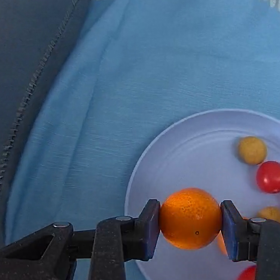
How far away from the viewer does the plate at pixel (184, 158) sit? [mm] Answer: 262 mm.
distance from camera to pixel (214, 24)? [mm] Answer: 344 mm.
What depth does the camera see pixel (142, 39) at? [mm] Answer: 341 mm.
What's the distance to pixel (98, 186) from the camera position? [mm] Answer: 271 mm.
